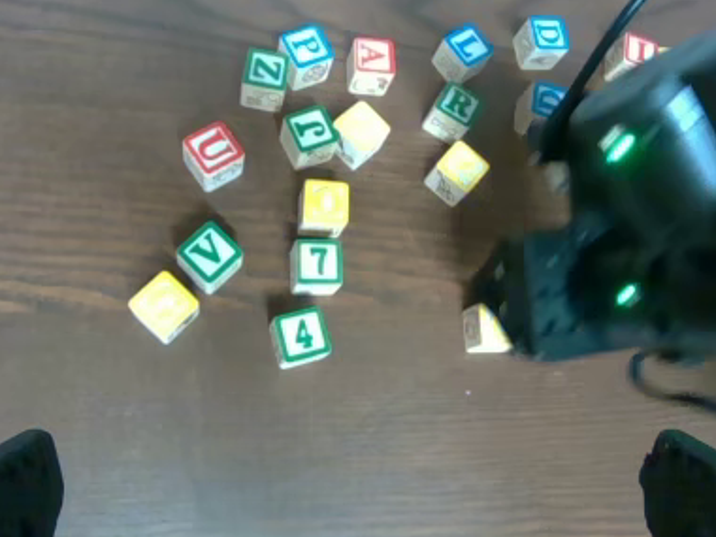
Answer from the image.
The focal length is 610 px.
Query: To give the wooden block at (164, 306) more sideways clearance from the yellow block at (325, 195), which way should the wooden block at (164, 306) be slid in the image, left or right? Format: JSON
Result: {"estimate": "left"}
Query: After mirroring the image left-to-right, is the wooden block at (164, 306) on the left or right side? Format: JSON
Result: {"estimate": "right"}
